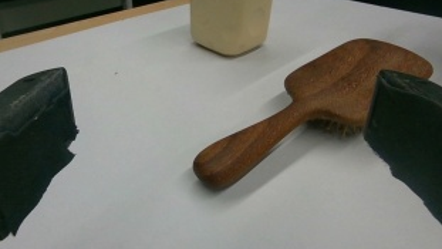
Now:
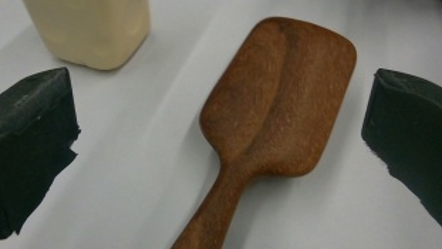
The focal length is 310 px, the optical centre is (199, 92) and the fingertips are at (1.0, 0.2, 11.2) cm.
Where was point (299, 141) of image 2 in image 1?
[358, 99]
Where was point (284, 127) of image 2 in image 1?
[349, 89]
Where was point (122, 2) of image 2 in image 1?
[253, 6]
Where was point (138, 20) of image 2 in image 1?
[258, 27]
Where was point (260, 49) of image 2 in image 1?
[346, 49]
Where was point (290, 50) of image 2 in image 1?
[370, 53]
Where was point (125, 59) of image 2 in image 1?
[240, 52]
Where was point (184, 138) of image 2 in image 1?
[268, 101]
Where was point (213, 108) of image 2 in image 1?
[298, 73]
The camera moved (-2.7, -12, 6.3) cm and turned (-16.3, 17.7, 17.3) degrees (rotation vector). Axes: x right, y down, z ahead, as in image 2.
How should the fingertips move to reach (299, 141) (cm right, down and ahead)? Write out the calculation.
Match in image 1: (358, 99)
Lens distortion: small
Corrected for the turn = (358, 99) rotated by (16.3, -17.7, -17.3) degrees = (239, -19)
Disparity in y = -19 - 141 = -160 px
Pixels from centre = -19 - 92 = -111 px
Depth = (focal length · move down - pixels from centre · move ahead) / disparity = (310 · (-12) - (-111) · 6.3) / (-160) = (-3720 - (-699.3)) / (-160) = -3020.7 / (-160) = 18.9 cm
Right of the camera = (x - centre x) · depth / focal length = (299 - 199) · 18.9 / 310 = 6.1 cm
Down from the camera = (y - centre y) · depth / focal length = (141 - 92) · 18.9 / 310 = 3.0 cm
Offset = (right, down, depth) - fingertips = (6.1, 3.0, 18.9) - (1.0, 0.2, 11.2) = (5.1, 2.8, 7.7) cm
Between the fingers? no
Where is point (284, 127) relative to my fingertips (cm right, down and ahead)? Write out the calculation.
Match in image 1: (349, 89)
Lens distortion: small
Corrected for the turn = (349, 89) rotated by (16.3, -17.7, -17.3) degrees = (229, -27)
Disparity in y = -27 - 127 = -154 px
Pixels from centre = -27 - 92 = -119 px
Depth = (focal length · move down - pixels from centre · move ahead) / disparity = (310 · (-12) - (-119) · 6.3) / (-154) = (-3720 - (-749.7)) / (-154) = -2970.3 / (-154) = 19.3 cm
Right of the camera = (x - centre x) · depth / focal length = (284 - 199) · 19.3 / 310 = 5.3 cm
Down from the camera = (y - centre y) · depth / focal length = (127 - 92) · 19.3 / 310 = 2.2 cm
Offset = (right, down, depth) - fingertips = (5.3, 2.2, 19.3) - (1.0, 0.2, 11.2) = (4.3, 2.0, 8.1) cm
Between the fingers? no
